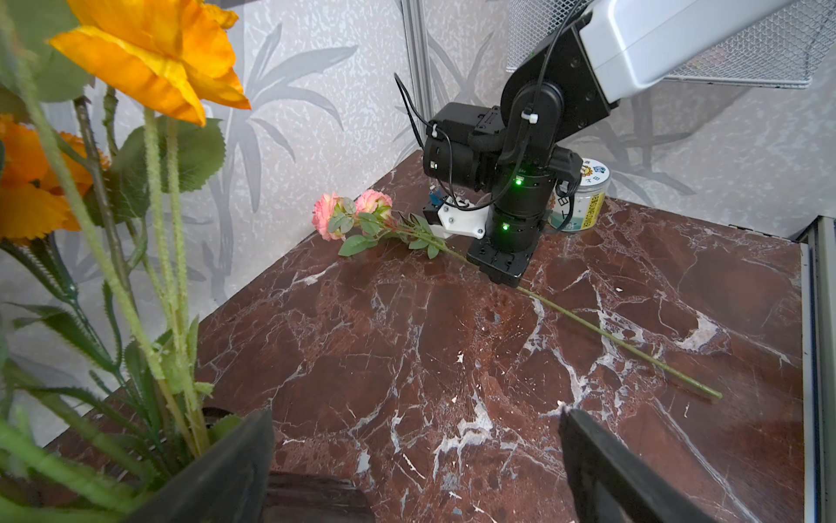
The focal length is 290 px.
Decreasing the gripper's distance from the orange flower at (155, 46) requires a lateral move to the left.
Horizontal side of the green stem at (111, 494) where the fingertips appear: right
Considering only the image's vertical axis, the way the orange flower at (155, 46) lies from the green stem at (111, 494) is up.
